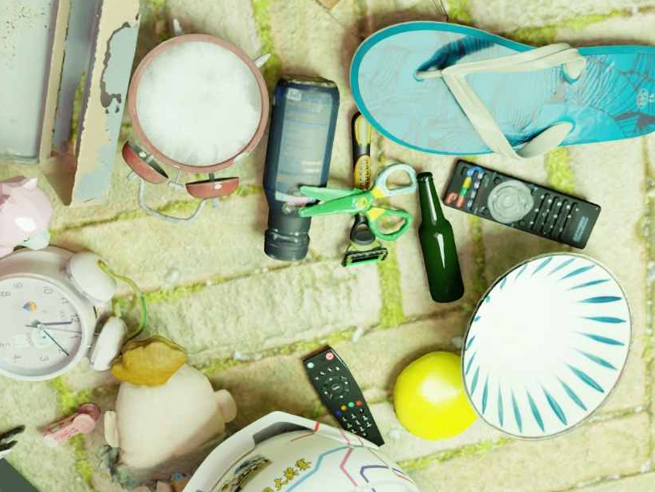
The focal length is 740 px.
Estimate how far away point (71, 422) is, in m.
0.714
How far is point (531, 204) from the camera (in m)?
0.669
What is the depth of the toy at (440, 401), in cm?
72.7
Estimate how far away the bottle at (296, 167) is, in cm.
63.5
